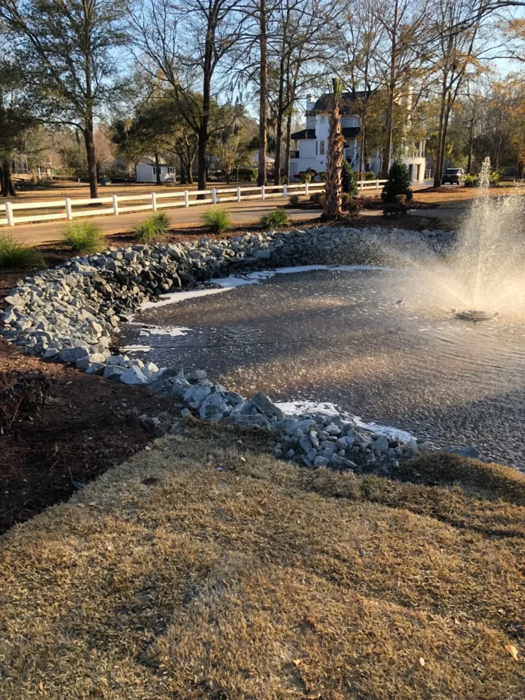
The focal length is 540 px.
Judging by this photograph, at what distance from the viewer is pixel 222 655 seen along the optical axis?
2.25m

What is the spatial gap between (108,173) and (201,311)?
61668 mm

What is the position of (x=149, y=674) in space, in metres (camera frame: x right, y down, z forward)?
(-0.45, 1.30, 2.18)

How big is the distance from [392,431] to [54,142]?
1945 inches

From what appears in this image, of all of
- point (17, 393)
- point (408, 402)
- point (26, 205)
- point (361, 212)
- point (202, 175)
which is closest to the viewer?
point (17, 393)

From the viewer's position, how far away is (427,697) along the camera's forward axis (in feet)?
6.85

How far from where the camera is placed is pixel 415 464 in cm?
421

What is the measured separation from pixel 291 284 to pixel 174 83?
2105 centimetres

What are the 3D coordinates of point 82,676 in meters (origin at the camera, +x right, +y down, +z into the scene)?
(-0.72, 1.31, 2.17)

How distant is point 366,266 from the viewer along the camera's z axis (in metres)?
15.9

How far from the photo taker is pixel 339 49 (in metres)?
30.4

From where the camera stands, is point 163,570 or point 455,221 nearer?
point 163,570

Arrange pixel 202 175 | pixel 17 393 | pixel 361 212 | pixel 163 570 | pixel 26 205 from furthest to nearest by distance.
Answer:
pixel 202 175, pixel 361 212, pixel 26 205, pixel 17 393, pixel 163 570

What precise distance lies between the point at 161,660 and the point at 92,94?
945 inches

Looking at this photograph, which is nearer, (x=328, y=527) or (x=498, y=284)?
(x=328, y=527)

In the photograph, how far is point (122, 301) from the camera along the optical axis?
11.5 m

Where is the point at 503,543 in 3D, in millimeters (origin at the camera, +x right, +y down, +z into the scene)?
(1385, 1110, 3107)

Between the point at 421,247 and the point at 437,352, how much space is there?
9.82 m

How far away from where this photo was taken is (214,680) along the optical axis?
2.14 m

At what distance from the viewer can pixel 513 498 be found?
12.2 ft

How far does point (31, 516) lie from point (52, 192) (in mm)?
43652

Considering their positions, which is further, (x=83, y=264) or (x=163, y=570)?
(x=83, y=264)

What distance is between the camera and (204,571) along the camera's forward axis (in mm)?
2779
